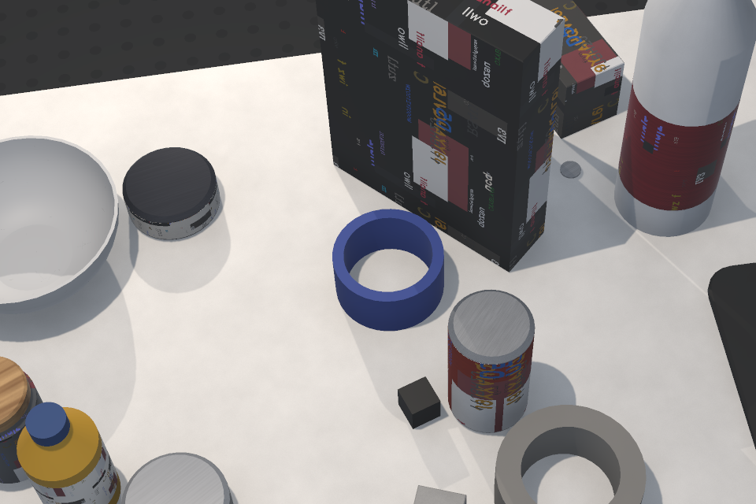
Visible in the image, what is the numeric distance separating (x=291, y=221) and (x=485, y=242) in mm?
181

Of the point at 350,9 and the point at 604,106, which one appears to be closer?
the point at 350,9

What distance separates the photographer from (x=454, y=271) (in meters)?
1.24

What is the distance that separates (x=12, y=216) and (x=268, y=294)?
25.4cm

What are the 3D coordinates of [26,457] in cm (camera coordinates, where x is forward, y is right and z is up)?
(104.7, -26.2, -15.4)

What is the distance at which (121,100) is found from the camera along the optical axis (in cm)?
136.5

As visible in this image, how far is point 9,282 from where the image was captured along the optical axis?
1.25 meters

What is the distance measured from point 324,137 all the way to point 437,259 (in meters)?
0.21

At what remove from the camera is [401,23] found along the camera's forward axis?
1.07 metres

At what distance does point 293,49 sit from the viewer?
2.39m

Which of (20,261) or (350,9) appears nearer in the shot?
(350,9)

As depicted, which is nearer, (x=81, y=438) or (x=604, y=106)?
(x=81, y=438)

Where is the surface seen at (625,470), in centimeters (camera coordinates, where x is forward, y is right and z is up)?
(107.2, 18.9, -16.7)

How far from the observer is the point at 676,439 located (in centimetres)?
113.8

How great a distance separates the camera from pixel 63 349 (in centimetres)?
120.9

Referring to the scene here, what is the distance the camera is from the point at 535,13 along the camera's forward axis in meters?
1.03

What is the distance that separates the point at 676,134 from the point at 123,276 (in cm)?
49.6
